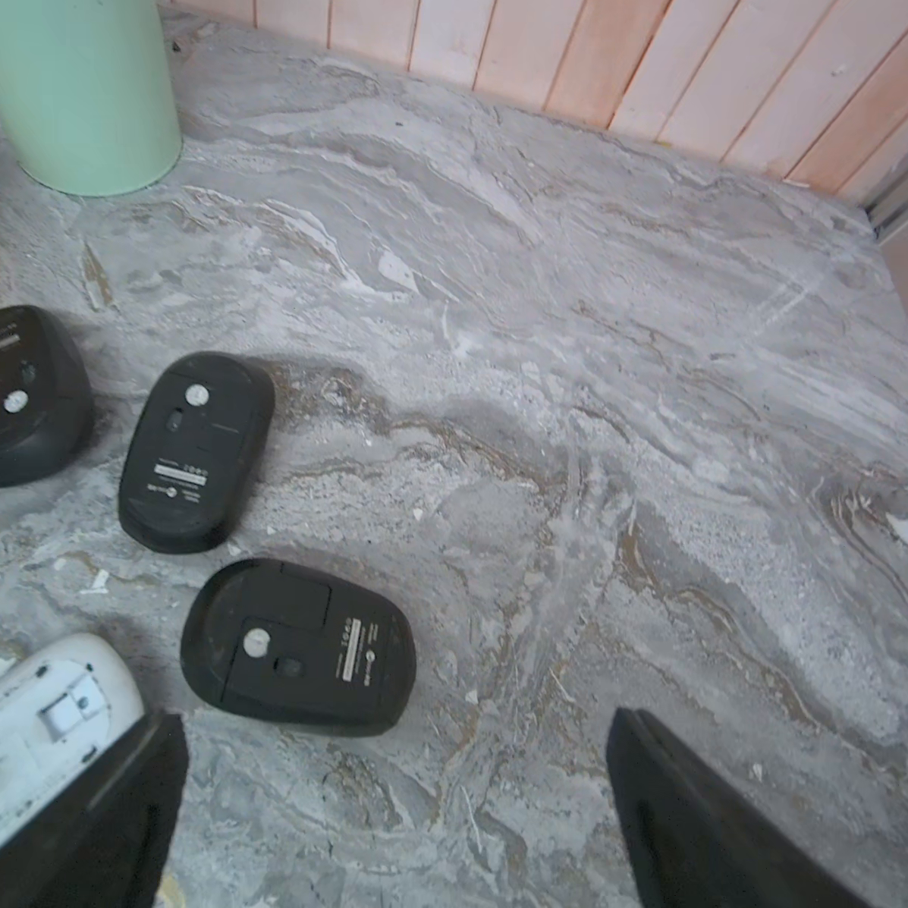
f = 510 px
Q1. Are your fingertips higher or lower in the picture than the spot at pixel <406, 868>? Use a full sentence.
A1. The fingertips are higher in the picture.

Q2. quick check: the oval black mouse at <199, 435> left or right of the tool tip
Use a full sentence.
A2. The oval black mouse at <199, 435> lies to the gripper's left.

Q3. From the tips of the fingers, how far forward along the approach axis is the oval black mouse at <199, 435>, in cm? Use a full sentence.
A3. Counting only the direction the gripper points, the oval black mouse at <199, 435> is ahead of the jaw tips by 15.6cm.

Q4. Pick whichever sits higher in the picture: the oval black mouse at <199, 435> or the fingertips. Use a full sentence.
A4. The oval black mouse at <199, 435> is higher in the picture.

